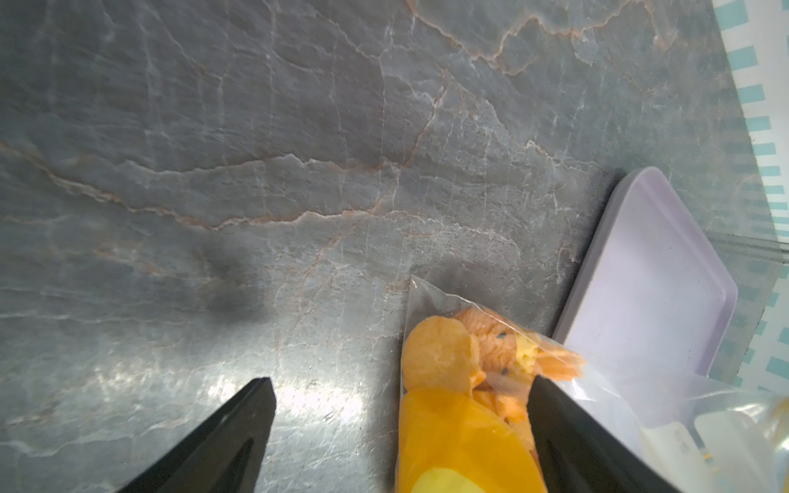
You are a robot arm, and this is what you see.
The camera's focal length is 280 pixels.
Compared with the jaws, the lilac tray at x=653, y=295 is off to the right.
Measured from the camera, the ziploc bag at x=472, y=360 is 5in away.
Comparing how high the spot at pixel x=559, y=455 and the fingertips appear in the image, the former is lower.
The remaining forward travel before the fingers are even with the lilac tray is 6in.
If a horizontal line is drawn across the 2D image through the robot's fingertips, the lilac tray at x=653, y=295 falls above it.
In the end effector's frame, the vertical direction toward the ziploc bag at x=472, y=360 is down.
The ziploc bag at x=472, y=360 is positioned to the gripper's right.
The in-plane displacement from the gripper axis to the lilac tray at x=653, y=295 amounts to 10in to the right and 3in down.
